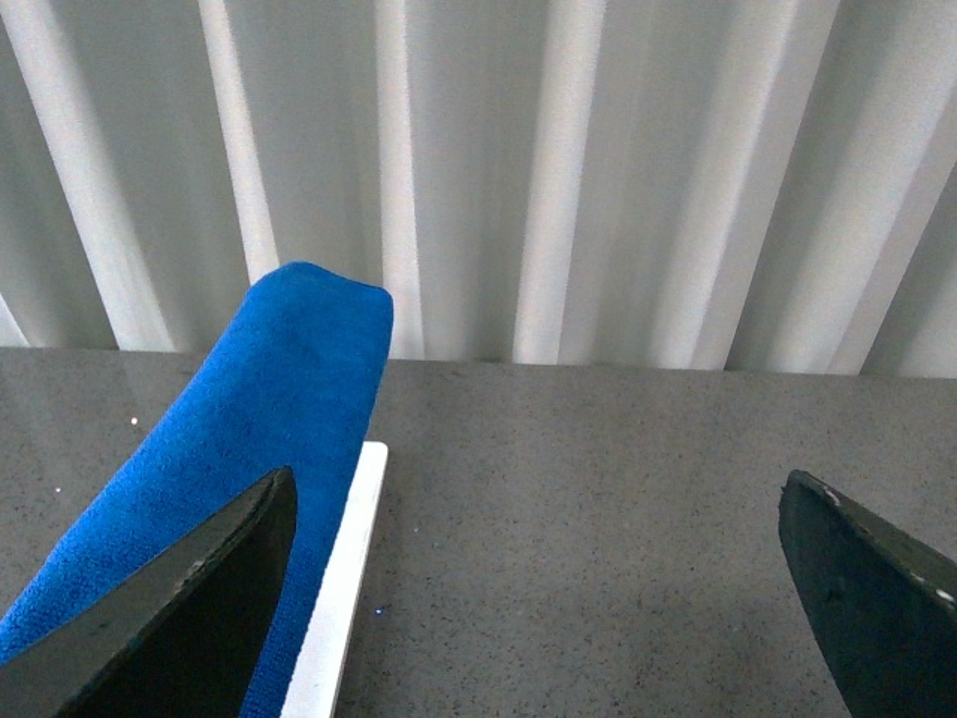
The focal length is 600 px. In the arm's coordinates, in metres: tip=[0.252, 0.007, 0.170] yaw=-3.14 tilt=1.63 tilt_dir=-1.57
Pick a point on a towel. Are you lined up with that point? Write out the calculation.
Towel: pixel (241, 434)
Spot straight below the gripper: below the image
Error right in the image ~ -0.125 m
Error up in the image ~ 0.172 m
Image right, in the arm's axes = (cos(yaw), sin(yaw)) = (cos(-3.14), sin(-3.14)) = (-1.000, -0.002)
Image up, in the arm's axes = (-sin(yaw), cos(yaw)) = (0.002, -1.000)
Move = error right * image right + error up * image up = -0.125 * (-1.000, -0.002) + 0.172 * (0.002, -1.000) = (0.125, -0.172) m
Goal = tip + move = (0.252, 0.007) + (0.125, -0.172) = (0.377, -0.165) m
Distance to move = sqrt(0.125**2 + (-0.172)**2) = 0.213 m
Lined up (within 0.02 m)? 0.213 >= 0.02, so no
